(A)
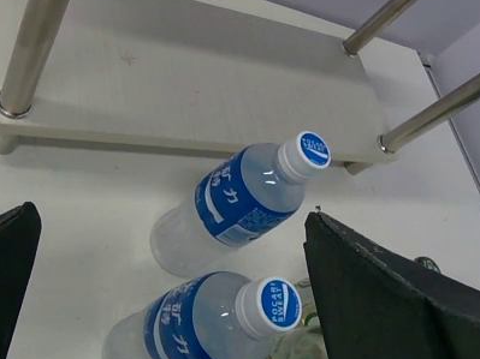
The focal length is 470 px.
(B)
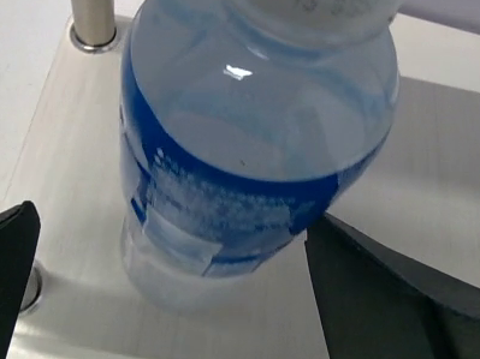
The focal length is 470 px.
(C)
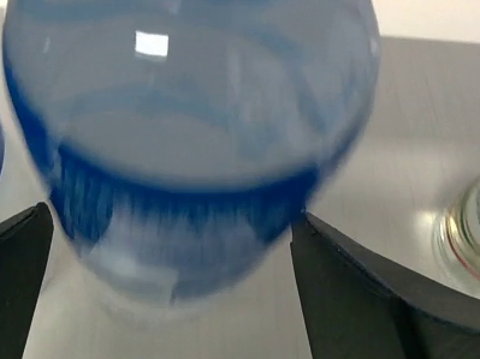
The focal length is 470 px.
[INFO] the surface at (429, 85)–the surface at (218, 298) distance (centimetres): 18.2
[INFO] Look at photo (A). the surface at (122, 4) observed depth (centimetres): 48.9
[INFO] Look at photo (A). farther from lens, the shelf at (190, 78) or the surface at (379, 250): shelf at (190, 78)
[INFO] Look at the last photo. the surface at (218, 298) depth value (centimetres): 21.4
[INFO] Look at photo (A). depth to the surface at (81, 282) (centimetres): 40.2
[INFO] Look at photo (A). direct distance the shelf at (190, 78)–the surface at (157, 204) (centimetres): 13.8
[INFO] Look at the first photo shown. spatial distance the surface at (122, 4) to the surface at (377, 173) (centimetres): 43.2
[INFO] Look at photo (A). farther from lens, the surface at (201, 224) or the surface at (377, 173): surface at (377, 173)
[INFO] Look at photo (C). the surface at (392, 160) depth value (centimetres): 26.4
